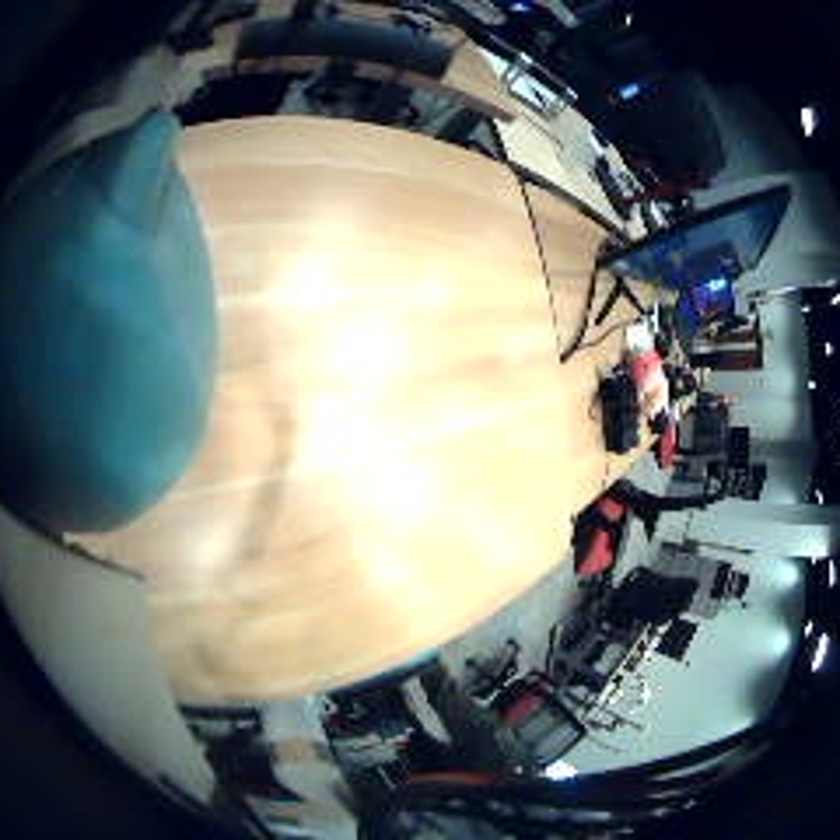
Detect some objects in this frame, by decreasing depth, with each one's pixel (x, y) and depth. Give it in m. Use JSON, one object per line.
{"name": "red office chair", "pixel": [596, 533], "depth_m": 0.921}
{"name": "black electronic device", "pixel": [617, 397], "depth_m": 0.524}
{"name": "wooden desk", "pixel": [397, 446], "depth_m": 0.271}

